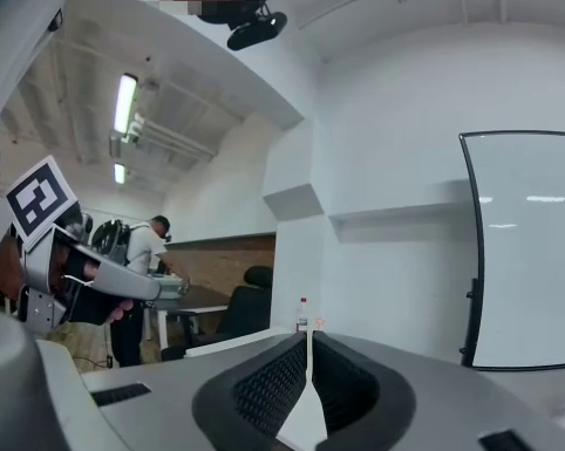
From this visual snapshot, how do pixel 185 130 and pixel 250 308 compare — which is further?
pixel 185 130

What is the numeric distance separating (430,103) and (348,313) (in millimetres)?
1220

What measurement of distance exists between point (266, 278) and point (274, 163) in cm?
79.6

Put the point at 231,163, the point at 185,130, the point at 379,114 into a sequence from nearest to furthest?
the point at 379,114 < the point at 231,163 < the point at 185,130

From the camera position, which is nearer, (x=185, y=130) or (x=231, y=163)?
(x=231, y=163)

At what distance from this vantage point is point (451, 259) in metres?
0.56

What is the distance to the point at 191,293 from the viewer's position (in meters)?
1.65

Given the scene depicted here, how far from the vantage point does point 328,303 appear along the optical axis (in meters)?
0.85

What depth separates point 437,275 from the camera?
23.13 inches

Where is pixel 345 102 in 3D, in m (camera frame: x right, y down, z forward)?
(0.395, -0.836, 1.019)

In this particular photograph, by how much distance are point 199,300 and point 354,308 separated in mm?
1286

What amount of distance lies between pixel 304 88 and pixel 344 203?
2.829 feet

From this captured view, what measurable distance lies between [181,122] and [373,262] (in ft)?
9.14

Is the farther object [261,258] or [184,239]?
[184,239]

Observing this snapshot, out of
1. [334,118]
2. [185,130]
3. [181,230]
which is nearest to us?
[334,118]

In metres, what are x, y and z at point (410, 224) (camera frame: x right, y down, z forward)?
(0.620, -0.016, 0.727)

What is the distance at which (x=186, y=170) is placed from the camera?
321.4 cm

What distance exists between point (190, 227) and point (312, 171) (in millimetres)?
2114

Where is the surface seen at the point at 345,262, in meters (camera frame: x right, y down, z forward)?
(0.345, 0.206, 0.917)

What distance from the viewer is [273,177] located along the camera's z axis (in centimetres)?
106.2

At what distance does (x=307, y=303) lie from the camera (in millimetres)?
852

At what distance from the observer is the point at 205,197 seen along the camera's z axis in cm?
221.0

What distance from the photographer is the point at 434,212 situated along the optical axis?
66.2 cm
